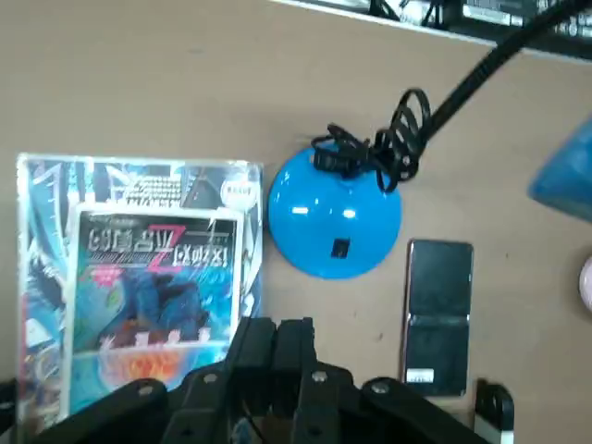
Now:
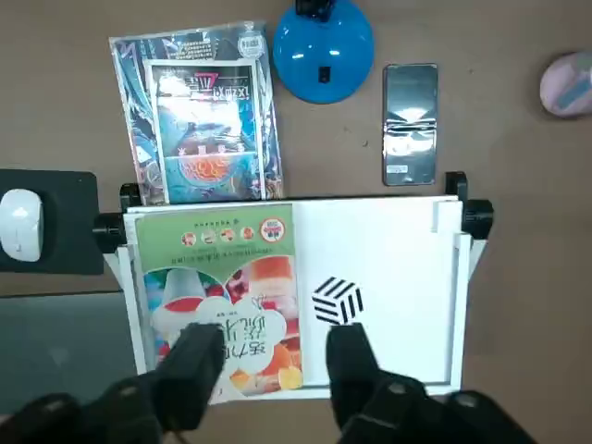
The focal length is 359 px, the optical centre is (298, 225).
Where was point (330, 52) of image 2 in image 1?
[344, 212]
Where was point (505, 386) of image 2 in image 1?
out of view
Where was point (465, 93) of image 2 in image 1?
[501, 281]
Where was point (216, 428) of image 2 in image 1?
out of view
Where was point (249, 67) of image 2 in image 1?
[233, 223]
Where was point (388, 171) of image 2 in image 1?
[409, 376]
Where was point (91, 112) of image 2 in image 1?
out of view
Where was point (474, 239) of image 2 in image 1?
out of view
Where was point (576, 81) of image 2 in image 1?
out of view
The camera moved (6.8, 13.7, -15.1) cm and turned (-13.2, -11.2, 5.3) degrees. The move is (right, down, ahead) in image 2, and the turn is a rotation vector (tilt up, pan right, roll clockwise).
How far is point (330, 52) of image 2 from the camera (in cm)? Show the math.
Same point in image 1: (344, 212)
Lens distortion: small
Corrected for the turn = (344, 212) rotated by (13.2, 11.2, -5.3) degrees = (416, 116)
Shift in x = 416 - 330 = 86 px
Pixels from centre = 416 - 298 = 118 px
Depth = (focal length * move right - pixels from centre * move ahead) / shift = (359 * 6.8 - 118 * (-15.1)) / 86 = (2441.2 - (-1781.8)) / 86 = 4223 / 86 = 49.1 cm
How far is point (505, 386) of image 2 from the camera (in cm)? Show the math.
Same point in image 1: out of view, so can't triangulate
Estimated depth: about 60.0 cm
